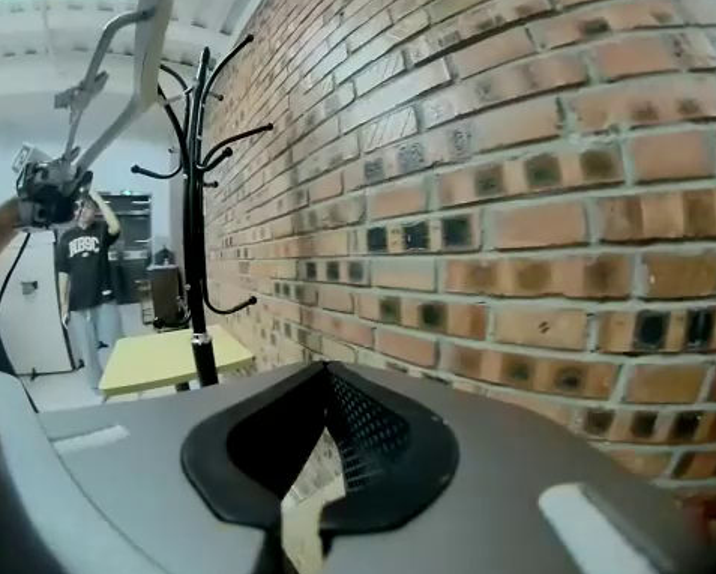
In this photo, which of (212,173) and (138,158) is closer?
(212,173)

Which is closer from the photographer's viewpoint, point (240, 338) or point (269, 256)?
point (269, 256)

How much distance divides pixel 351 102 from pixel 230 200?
2.570 feet

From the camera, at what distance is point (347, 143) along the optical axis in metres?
0.39

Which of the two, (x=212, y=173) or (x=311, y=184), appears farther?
(x=212, y=173)

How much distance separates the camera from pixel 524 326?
0.26m

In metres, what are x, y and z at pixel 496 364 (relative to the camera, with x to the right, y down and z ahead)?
(0.185, 0.107, 0.285)

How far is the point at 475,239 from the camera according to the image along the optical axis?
28.0 cm

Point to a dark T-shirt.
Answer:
[86, 250]

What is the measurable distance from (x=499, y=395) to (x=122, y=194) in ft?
18.70

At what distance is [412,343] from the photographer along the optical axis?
0.37 m

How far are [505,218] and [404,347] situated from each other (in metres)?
0.25

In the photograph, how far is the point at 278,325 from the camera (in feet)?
2.28

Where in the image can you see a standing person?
(90, 310)

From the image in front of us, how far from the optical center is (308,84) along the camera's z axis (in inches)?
16.80

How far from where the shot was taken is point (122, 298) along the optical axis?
322.0 cm

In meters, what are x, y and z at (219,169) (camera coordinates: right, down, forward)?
(-0.735, -0.621, 0.970)

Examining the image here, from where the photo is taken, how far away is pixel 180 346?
90.5cm

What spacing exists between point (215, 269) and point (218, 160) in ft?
3.41
